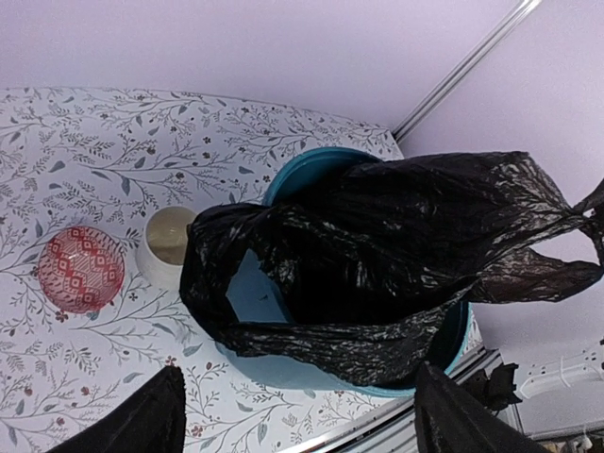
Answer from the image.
Q1. Which side of the cream mug is its near side to the gripper, right or left, as the camera sees it?
A1. right

Q2. Which direction, right or left, do you sweep the cream mug to get it farther from the gripper, as the camera sees it?
A2. left

